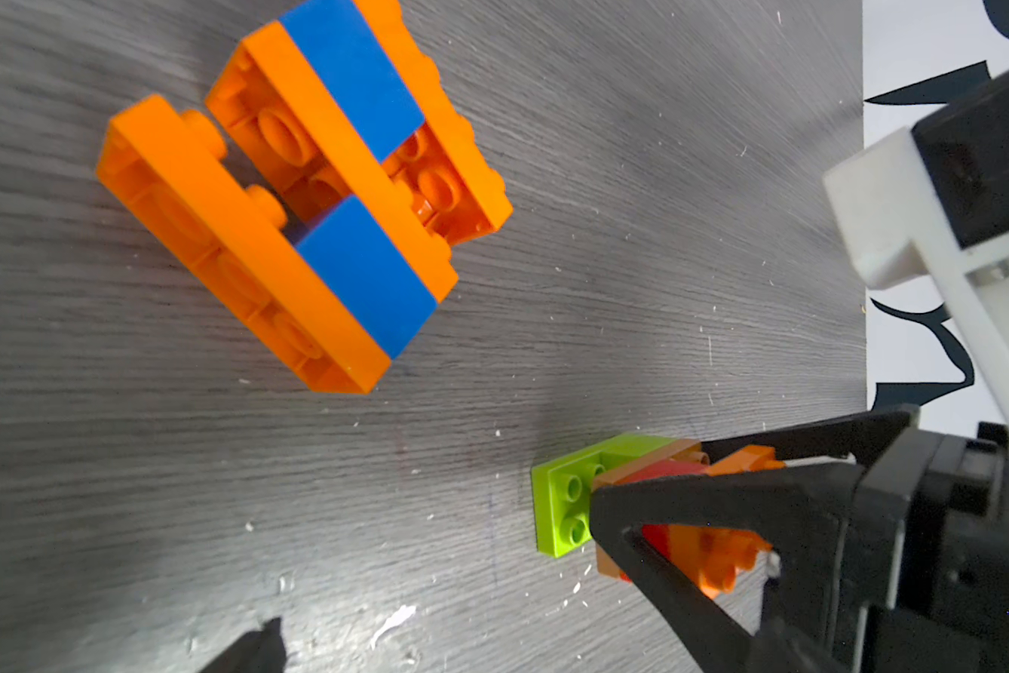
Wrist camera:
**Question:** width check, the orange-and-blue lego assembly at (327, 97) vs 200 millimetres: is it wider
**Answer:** No.

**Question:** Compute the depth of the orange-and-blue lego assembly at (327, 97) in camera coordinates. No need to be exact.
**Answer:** It's about 11 centimetres away.

